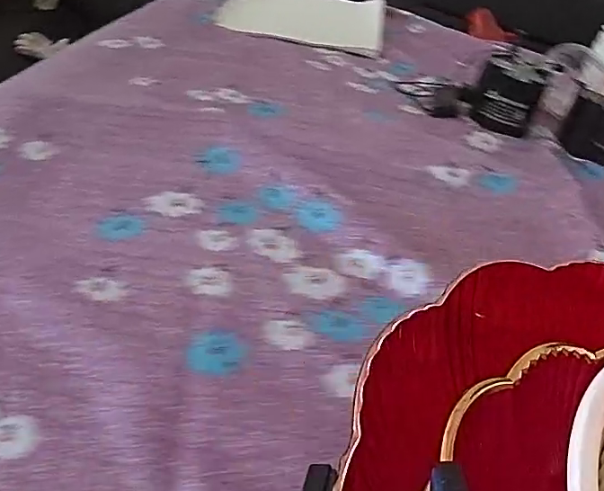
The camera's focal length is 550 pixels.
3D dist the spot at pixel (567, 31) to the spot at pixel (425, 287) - 57 inches.
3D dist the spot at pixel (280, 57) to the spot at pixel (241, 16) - 5 inches.
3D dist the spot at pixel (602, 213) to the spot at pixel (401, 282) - 8 inches.
